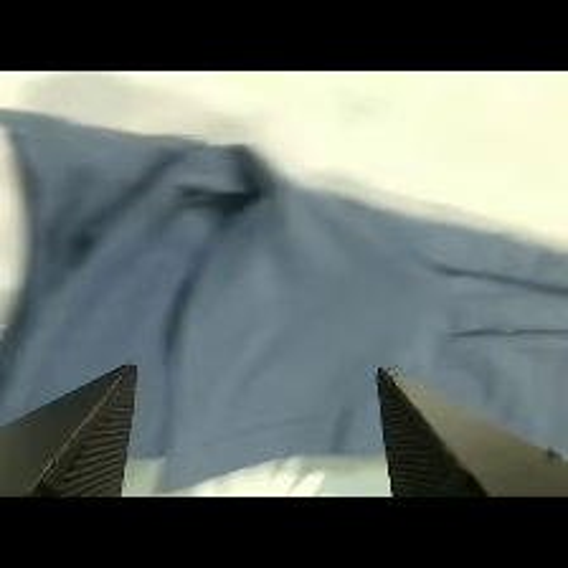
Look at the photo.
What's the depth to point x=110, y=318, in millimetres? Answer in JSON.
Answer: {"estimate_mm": 299}
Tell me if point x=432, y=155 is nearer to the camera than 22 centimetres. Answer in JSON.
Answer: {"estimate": false}
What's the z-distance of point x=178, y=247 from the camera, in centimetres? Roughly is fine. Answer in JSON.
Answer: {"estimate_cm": 31}
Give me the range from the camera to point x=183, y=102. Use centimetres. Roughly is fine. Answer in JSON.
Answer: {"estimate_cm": 30}
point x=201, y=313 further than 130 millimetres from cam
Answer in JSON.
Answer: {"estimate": true}
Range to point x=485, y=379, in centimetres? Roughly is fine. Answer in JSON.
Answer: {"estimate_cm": 43}
